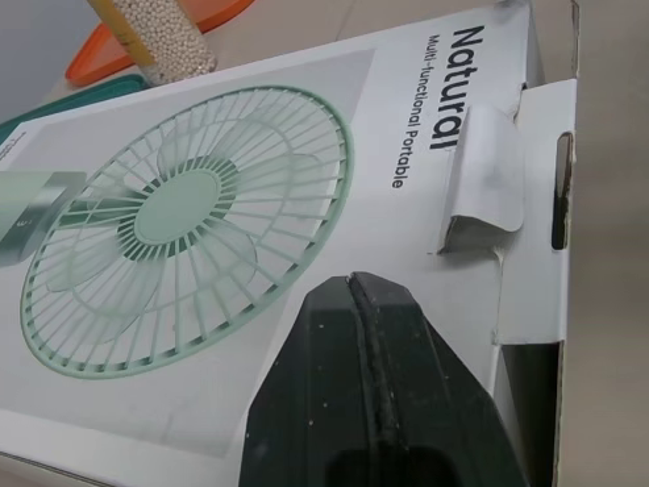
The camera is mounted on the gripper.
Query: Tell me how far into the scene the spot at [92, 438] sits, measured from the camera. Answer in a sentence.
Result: The spot at [92, 438] lies at roughly 11.3 cm from the camera.
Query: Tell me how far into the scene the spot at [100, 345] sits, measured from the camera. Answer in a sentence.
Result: The spot at [100, 345] lies at roughly 13.2 cm from the camera.
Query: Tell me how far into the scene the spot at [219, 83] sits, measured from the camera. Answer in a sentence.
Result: The spot at [219, 83] lies at roughly 20.3 cm from the camera.
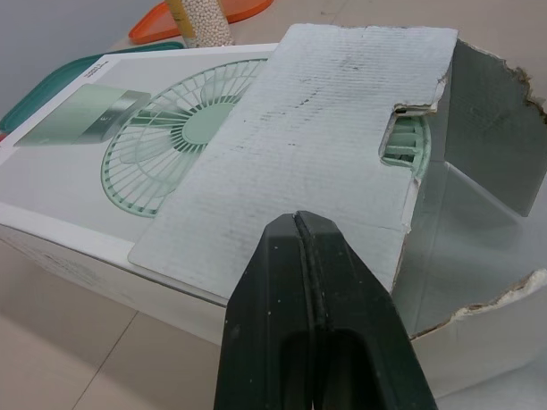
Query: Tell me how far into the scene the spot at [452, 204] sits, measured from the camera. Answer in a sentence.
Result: The spot at [452, 204] lies at roughly 20.1 cm from the camera.
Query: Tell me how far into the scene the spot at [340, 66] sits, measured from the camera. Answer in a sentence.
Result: The spot at [340, 66] lies at roughly 15.7 cm from the camera.
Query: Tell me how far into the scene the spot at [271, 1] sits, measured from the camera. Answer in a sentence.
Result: The spot at [271, 1] lies at roughly 50.0 cm from the camera.
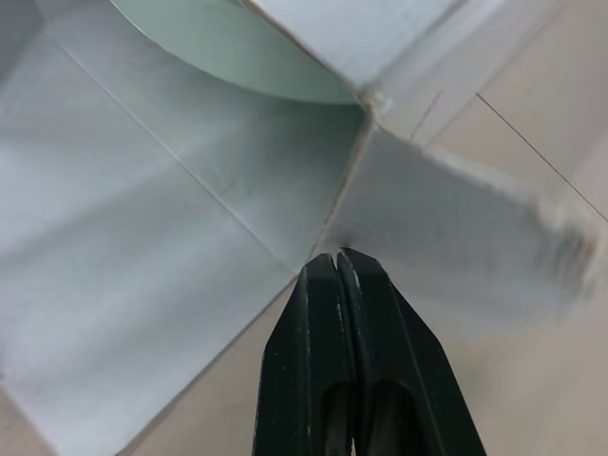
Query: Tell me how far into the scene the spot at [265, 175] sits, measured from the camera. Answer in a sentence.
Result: The spot at [265, 175] lies at roughly 15.3 cm from the camera.
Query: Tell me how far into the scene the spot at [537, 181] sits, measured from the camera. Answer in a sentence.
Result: The spot at [537, 181] lies at roughly 17.4 cm from the camera.
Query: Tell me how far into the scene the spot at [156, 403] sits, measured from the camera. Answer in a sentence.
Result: The spot at [156, 403] lies at roughly 12.0 cm from the camera.
